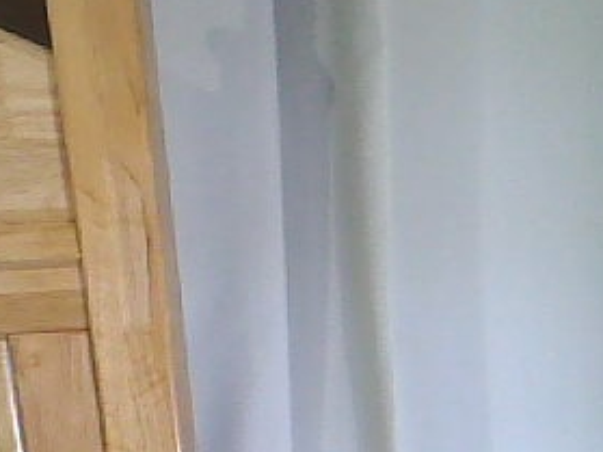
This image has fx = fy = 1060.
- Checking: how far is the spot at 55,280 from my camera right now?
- The camera is 814 mm from the spot at 55,280.
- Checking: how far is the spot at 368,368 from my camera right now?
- The camera is 894 mm from the spot at 368,368.
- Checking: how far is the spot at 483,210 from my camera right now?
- The camera is 905 mm from the spot at 483,210.
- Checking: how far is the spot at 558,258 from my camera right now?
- The camera is 905 mm from the spot at 558,258.
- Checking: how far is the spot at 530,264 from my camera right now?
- The camera is 909 mm from the spot at 530,264.
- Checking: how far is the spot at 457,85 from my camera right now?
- The camera is 872 mm from the spot at 457,85.
